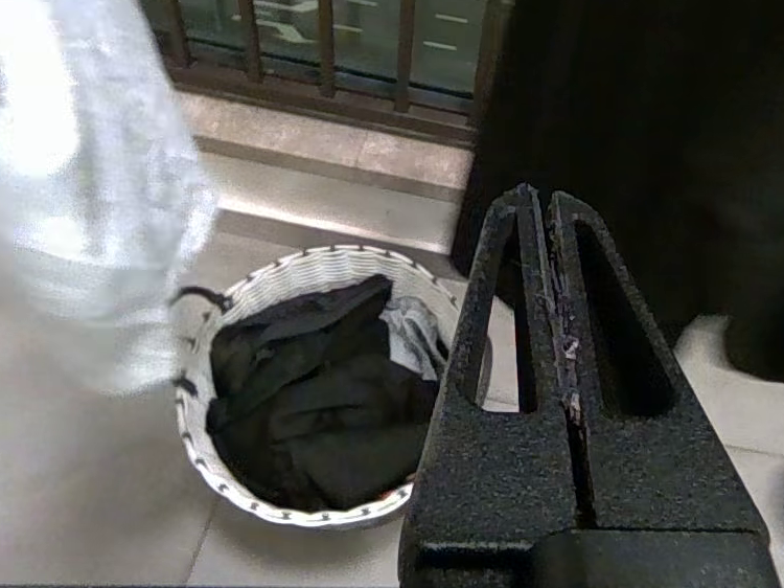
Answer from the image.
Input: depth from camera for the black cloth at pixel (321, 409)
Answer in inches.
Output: 32.2 in
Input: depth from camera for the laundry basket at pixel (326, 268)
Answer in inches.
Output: 37.2 in
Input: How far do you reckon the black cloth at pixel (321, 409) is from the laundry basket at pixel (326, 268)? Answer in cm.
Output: 20.8 cm
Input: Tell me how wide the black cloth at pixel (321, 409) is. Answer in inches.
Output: 9.6 in
